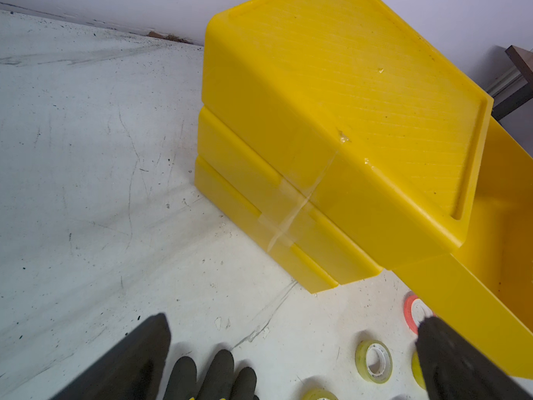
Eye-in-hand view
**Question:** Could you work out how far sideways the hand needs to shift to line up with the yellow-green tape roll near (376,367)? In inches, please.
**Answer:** 3.9 in to the right to line up with the yellow-green tape roll near (376,367).

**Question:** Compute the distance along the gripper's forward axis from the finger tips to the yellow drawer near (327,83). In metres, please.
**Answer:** Close to 0.126 m.

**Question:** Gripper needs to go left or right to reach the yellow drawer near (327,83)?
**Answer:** For the yellow drawer near (327,83), it's right.

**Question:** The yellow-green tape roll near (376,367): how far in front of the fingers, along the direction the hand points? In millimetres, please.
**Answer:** 131 mm.

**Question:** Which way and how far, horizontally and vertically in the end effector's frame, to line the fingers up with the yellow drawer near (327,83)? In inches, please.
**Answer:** Aligning the claw with the yellow drawer near (327,83) in the gripper's frame takes 0.8 in to the right and 2.6 in up.

